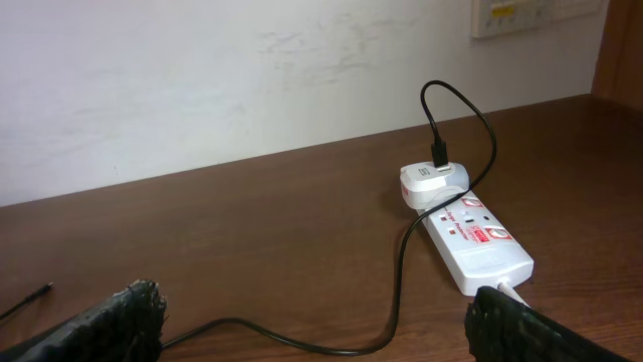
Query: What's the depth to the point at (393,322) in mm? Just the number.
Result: 274
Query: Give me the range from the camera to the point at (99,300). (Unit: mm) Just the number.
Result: 360
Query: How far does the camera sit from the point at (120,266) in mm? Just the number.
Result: 406
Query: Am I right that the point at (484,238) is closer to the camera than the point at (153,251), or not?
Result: Yep.
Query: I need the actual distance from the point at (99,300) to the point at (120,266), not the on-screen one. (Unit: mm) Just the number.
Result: 53
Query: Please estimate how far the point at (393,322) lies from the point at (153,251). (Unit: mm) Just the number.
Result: 315
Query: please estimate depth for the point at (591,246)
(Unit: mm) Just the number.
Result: 305
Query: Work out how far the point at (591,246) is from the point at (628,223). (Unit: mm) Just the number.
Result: 57
